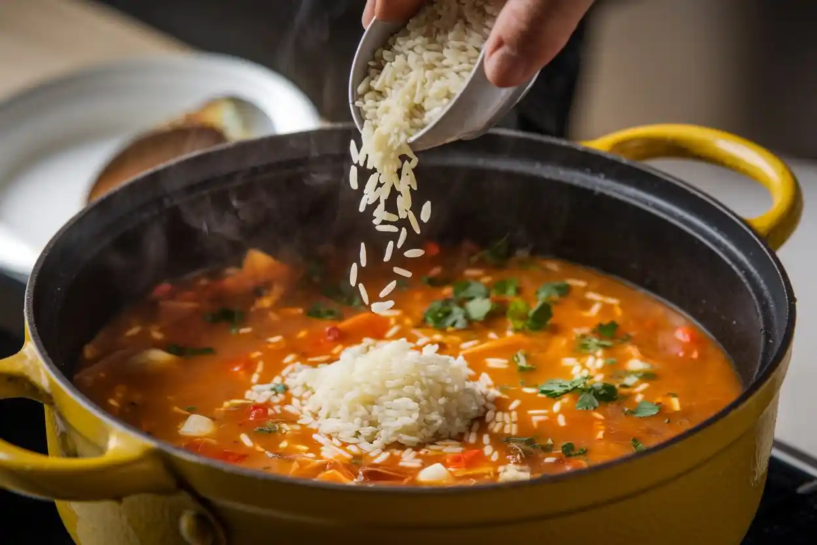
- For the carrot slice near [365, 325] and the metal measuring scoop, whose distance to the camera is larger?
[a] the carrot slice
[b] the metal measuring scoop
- [a] the carrot slice
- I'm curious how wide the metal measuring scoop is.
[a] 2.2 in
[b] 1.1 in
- [a] 2.2 in
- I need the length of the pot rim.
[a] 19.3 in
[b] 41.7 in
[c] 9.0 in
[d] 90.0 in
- [c] 9.0 in
